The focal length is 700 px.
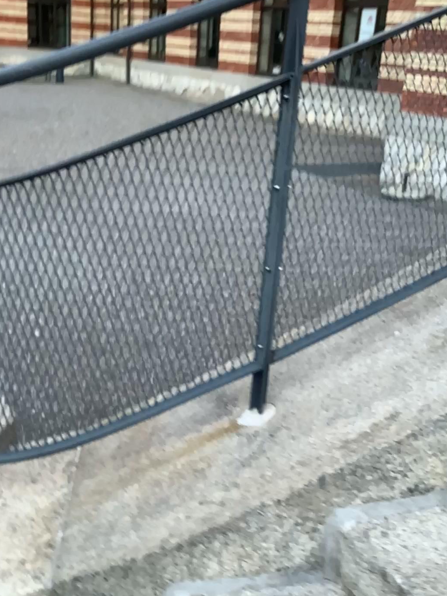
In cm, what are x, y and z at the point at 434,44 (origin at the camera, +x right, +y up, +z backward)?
(47, 56, -152)

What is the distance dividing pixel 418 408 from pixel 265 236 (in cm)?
51

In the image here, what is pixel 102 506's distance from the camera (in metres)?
1.57

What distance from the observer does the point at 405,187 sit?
63.4 inches

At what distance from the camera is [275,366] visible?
1826 millimetres

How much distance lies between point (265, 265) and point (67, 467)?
719 millimetres

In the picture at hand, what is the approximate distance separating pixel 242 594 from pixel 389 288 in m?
0.80

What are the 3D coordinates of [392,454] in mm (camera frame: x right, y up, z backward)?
(364, -337, -1486)

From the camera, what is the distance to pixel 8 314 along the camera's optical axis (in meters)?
1.62

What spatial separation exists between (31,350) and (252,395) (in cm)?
54

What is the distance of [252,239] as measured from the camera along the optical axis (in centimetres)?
156

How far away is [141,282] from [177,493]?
1.55 ft

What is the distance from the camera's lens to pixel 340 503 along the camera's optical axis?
4.84ft

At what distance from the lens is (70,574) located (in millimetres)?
1457

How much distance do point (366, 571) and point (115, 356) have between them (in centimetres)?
72

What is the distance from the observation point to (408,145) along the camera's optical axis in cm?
158

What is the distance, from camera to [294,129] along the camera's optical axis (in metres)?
1.50

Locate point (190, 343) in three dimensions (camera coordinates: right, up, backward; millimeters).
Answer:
(-77, -108, -1650)
